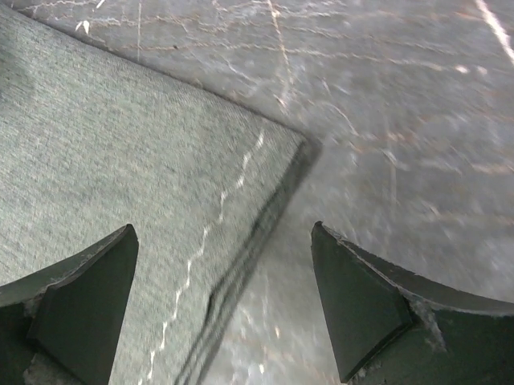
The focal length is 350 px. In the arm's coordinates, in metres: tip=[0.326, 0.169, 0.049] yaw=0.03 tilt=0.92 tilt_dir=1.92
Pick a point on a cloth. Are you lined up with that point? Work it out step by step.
Cloth: at (107, 147)
Where the gripper would land, going straight down: (252, 222)
Error right in the picture ~ -0.099 m
Error up in the picture ~ 0.044 m
Picture right, in the arm's axes = (cos(yaw), sin(yaw)) = (cos(0.03), sin(0.03)) = (1.000, 0.030)
Picture up, in the arm's axes = (-sin(yaw), cos(yaw)) = (-0.030, 1.000)
Move = error right * picture right + error up * picture up = -0.099 * (1.000, 0.030) + 0.044 * (-0.030, 1.000) = (-0.100, 0.041) m
Target = tip + move = (0.326, 0.169) + (-0.100, 0.041) = (0.226, 0.210) m
Distance to move = sqrt((-0.100)**2 + 0.041**2) = 0.108 m
Lined up (within 0.02 m)? 0.108 >= 0.02, so no
